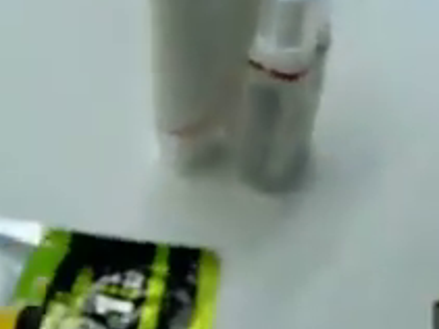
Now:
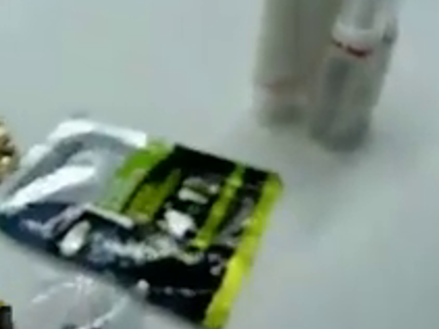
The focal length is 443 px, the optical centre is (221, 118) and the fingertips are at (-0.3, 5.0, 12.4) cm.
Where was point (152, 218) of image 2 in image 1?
out of view
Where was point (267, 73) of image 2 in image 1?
[174, 117]
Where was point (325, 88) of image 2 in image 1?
[251, 122]
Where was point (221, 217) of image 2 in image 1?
[155, 325]
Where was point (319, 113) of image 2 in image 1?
[247, 151]
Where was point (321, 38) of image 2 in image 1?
[235, 57]
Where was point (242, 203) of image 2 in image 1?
[176, 299]
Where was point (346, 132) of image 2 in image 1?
[284, 170]
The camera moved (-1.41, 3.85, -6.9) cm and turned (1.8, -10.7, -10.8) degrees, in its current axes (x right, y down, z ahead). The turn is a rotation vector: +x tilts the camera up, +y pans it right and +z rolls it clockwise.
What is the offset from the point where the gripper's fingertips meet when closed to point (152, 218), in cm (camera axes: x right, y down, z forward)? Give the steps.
In image 1: out of view, so can't triangulate
Estimated depth ~ 24.7 cm
Right of the camera = (x - centre x) * depth / focal length = (152 - 221) * 24.7 / 443 = -3.8 cm
Down from the camera = (y - centre y) * depth / focal length = (218 - 118) * 24.7 / 443 = 5.6 cm
From the fingertips = (right, down, depth) - fingertips = (-3.8, 5.6, 24.7) - (-0.3, 5.0, 12.4) = (-3.5, 0.6, 12.3) cm
Would the fingertips close on that exact spot? no
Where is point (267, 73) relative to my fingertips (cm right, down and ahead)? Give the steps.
In image 1: (174, 117)
Lens distortion: small
Corrected for the turn = (174, 117) rotated by (-1.8, 10.7, 10.8) degrees = (256, 130)
Parallax in y = 130 - 73 = 57 px
Pixels from centre = 130 - 118 = 12 px
Depth = (focal length * move down - pixels from centre * move ahead) / parallax = (443 * 3.85 - 12 * (-6.9)) / 57 = (1705.55 - (-82.8)) / 57 = 1788.35 / 57 = 31.4 cm
Right of the camera = (x - centre x) * depth / focal length = (267 - 221) * 31.4 / 443 = 3.3 cm
Down from the camera = (y - centre y) * depth / focal length = (73 - 118) * 31.4 / 443 = -3.2 cm
From the fingertips = (right, down, depth) - fingertips = (3.3, -3.2, 31.4) - (-0.3, 5.0, 12.4) = (3.6, -8.2, 19.0) cm
Would the fingertips close on that exact spot? no
